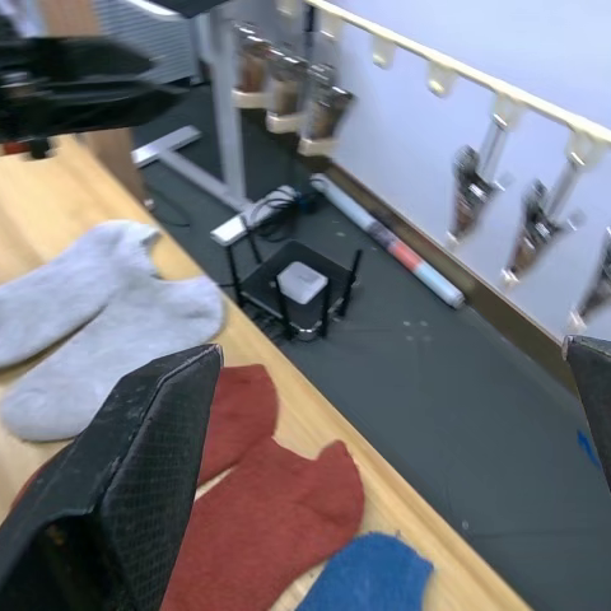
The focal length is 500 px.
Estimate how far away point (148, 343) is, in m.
0.411
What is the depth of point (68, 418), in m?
0.360
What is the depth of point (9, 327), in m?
0.388
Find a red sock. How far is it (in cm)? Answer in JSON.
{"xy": [285, 509], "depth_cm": 34.7}
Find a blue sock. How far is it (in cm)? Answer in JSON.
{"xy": [376, 573], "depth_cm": 32.7}
